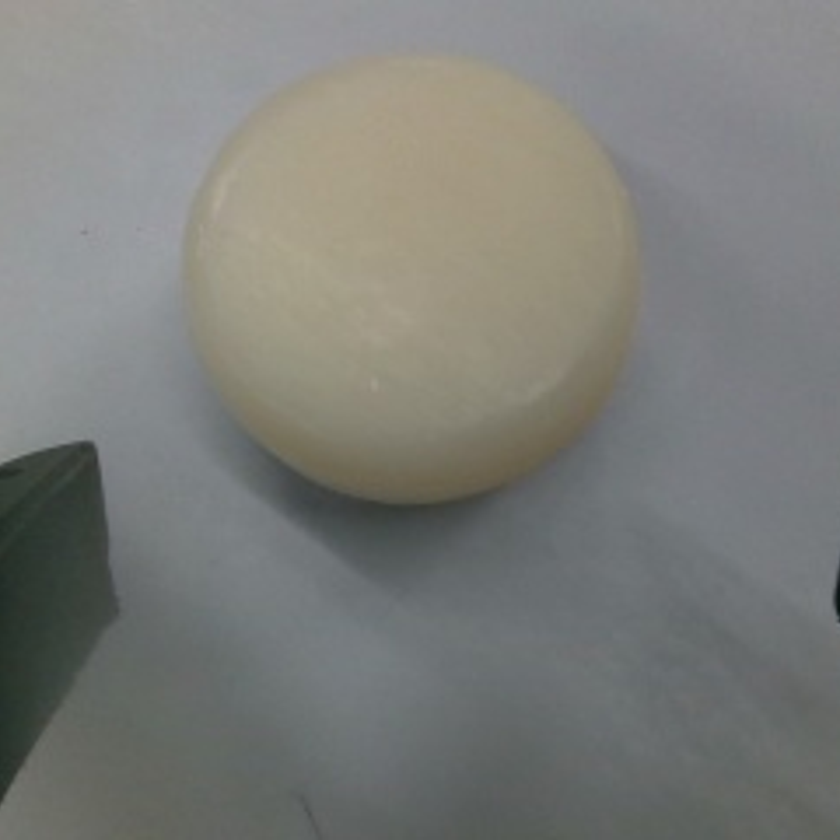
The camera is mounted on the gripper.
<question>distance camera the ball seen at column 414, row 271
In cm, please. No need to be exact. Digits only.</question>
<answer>10</answer>
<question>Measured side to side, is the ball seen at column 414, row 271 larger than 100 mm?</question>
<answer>No</answer>
